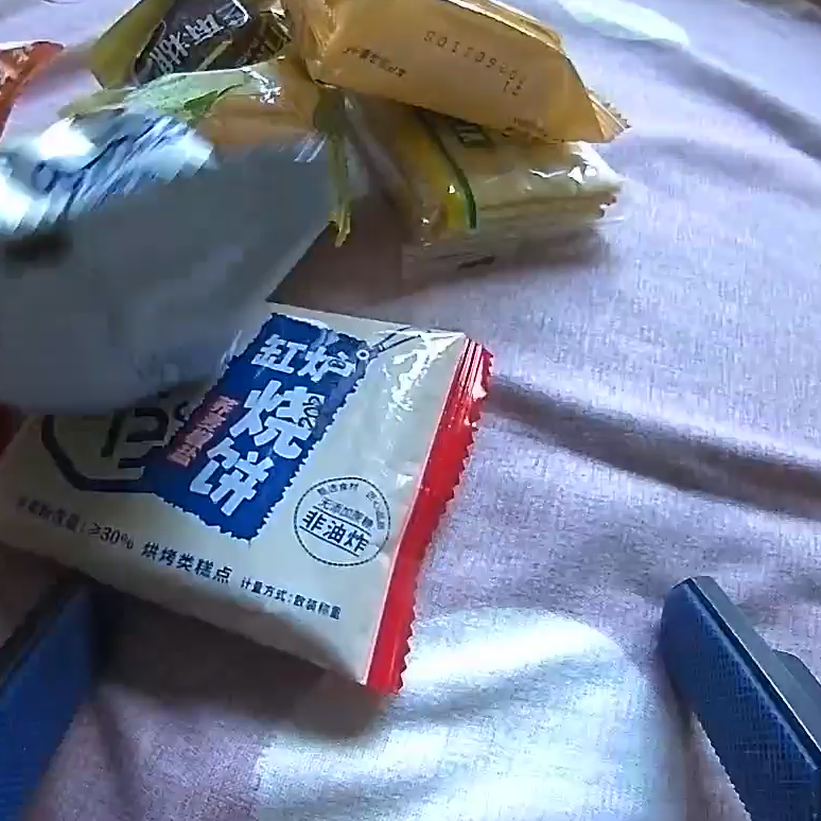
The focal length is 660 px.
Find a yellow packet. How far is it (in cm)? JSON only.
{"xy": [457, 177], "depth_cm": 15.2}
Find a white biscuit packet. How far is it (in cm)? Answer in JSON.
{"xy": [275, 503], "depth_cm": 10.4}
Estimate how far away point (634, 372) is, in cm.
13.9
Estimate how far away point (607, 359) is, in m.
0.141
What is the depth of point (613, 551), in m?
0.113
